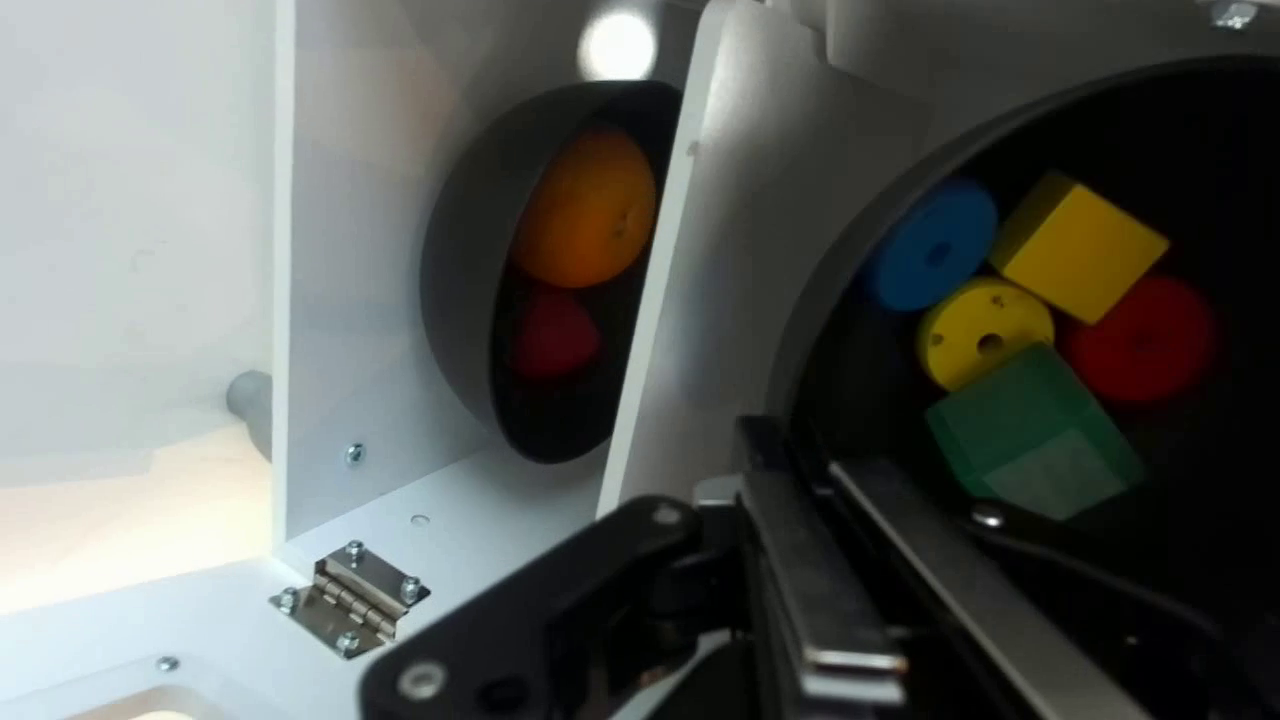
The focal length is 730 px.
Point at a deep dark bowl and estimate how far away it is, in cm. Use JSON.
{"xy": [548, 413], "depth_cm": 33.6}
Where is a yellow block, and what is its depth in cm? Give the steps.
Location: (1073, 248)
Edge pixels: (1014, 211), (1130, 285)
Size in pixels = sqrt((1130 - 1014)^2 + (285 - 211)^2) = 138 px
Physical size ≈ 3.5 cm
Depth = focal length * physical size / size in pixels = 730 * 3.5 / 138 = 18.5 cm
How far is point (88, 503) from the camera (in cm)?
29.6
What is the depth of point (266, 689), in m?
0.24
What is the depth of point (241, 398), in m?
0.33
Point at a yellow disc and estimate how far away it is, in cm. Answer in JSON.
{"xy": [988, 321], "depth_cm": 19.1}
